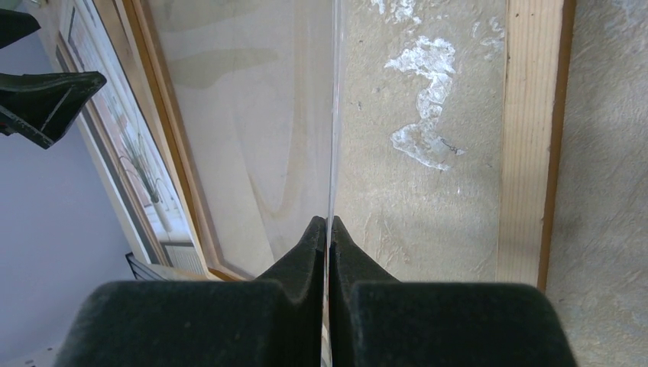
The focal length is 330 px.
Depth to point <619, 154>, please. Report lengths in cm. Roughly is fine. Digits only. 11
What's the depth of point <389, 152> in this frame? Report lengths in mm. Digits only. 177
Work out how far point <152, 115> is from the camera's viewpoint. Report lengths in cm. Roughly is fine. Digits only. 37
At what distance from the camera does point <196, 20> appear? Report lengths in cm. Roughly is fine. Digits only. 25
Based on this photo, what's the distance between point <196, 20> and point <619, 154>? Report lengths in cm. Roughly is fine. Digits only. 27
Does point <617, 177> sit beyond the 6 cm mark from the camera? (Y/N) Y
